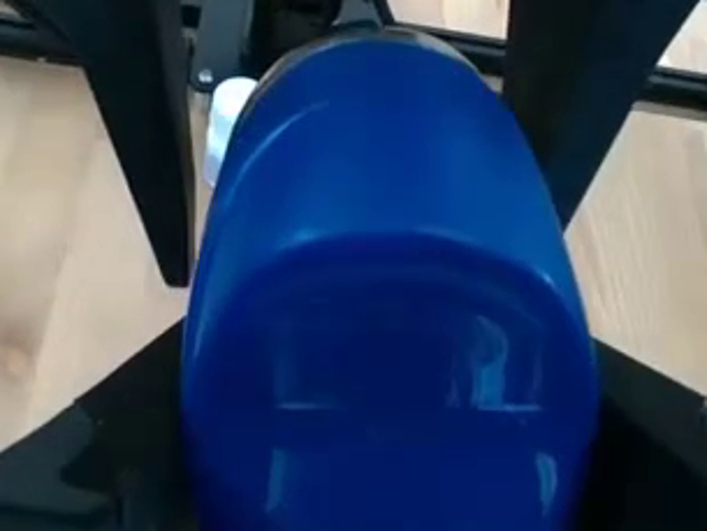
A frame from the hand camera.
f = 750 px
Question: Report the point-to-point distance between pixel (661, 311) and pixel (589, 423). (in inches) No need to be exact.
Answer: Approximately 15 inches

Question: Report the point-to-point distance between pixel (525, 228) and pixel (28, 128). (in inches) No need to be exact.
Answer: Approximately 17 inches

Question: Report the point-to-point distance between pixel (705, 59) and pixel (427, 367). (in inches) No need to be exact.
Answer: Approximately 26 inches

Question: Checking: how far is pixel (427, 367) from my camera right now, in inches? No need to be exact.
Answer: Approximately 3 inches

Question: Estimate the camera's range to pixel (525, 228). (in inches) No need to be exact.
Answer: Approximately 3 inches

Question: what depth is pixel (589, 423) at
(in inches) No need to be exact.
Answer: Approximately 3 inches

